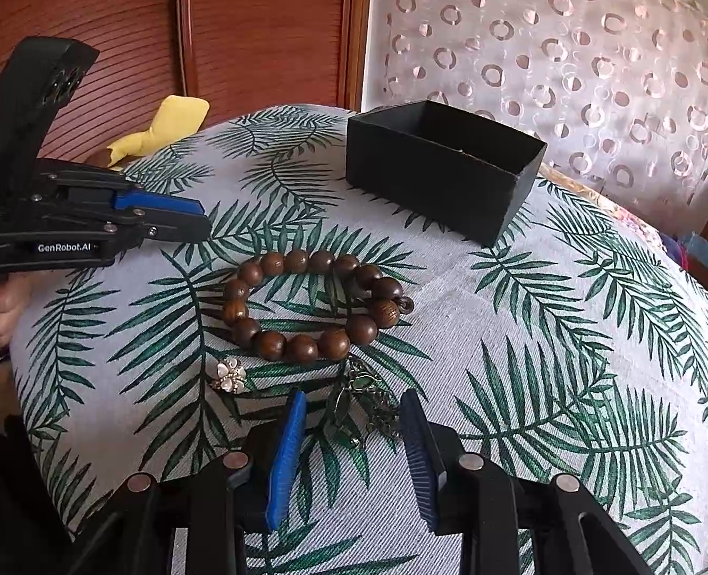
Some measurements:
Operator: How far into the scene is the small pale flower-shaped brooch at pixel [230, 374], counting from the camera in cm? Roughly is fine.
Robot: 12 centimetres.
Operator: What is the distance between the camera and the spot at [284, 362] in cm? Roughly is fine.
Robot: 14 centimetres.
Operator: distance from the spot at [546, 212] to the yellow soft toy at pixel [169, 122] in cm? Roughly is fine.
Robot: 65 centimetres.
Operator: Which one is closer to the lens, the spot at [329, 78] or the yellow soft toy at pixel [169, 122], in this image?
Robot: The yellow soft toy at pixel [169, 122].
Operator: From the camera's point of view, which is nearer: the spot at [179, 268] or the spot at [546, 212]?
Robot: The spot at [179, 268].
